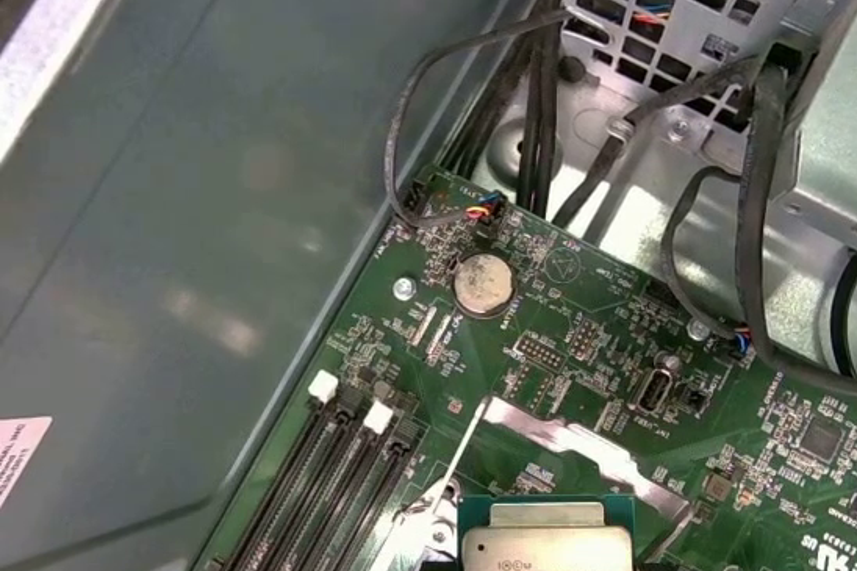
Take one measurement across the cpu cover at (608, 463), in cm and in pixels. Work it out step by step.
Actual size ≈ 7.2 cm
Edge pixels: (493, 401), (687, 506)
Apparent size = √((687 − 493)² + (506 − 401)²) = 221 px
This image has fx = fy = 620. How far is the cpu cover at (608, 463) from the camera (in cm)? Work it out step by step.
Depth = focal length × actual size ÷ apparent size = 620 × 7.2 ÷ 221 = 20.2 cm
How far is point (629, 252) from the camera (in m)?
0.23
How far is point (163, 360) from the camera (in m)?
0.14
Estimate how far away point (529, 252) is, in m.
0.21
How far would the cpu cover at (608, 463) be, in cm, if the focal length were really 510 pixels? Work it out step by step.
Depth = focal length × actual size ÷ apparent size = 510 × 7.2 ÷ 221 = 16.6 cm
